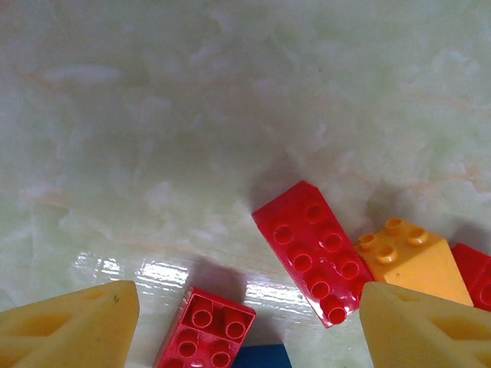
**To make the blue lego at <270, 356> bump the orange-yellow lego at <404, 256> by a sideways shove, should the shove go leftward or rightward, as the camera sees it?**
rightward

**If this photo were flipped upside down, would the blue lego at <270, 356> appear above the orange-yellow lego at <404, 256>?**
yes

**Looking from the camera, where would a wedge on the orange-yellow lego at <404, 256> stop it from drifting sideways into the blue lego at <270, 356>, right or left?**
left

